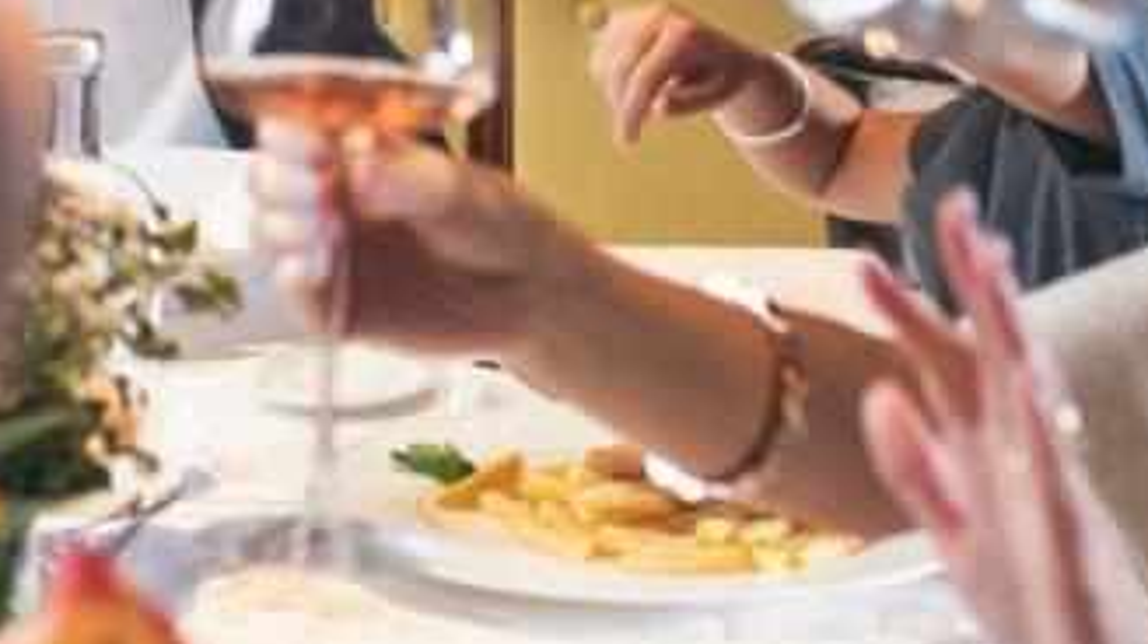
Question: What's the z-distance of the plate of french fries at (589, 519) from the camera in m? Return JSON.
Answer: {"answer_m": 1.81}

